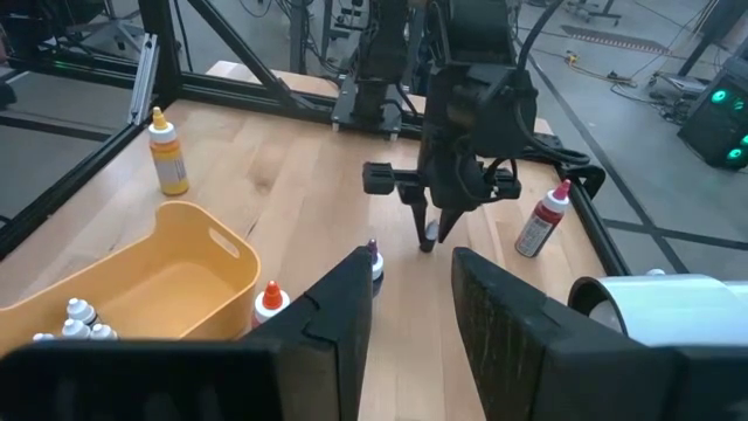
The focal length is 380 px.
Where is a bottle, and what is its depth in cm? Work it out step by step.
Location: (552, 206)
Edge pixels: (521, 253), (568, 182)
Apparent size = √((568 − 521)² + (253 − 182)²) = 85 px
True size ≈ 11.4 cm
Depth = focal length × true size ÷ apparent size = 380 × 11.4 ÷ 85 = 51.0 cm
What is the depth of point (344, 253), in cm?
47.4
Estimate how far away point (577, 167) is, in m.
0.658
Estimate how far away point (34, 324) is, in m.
0.318
